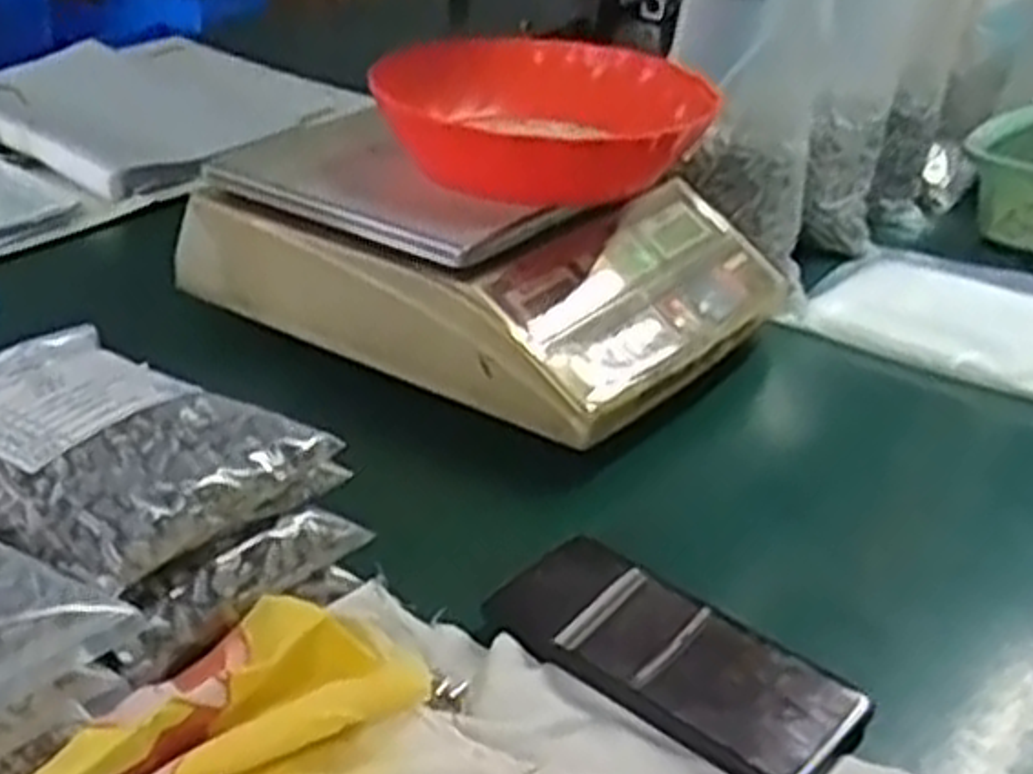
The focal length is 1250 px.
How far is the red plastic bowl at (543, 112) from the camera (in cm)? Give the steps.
Edge pixels: (379, 108), (720, 108)
Physical size: about 21.5 cm
Size in pixels = 720 - 379 = 341 px
Depth = focal length * physical size / size in pixels = 1250 * 21.5 / 341 = 78.8 cm
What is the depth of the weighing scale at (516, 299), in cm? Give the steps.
Edge pixels: (218, 157), (725, 359)
Physical size: about 36.5 cm
Size in pixels = sqrt((725 - 218)^2 + (359 - 157)^2) = 546 px
Depth = focal length * physical size / size in pixels = 1250 * 36.5 / 546 = 83.6 cm
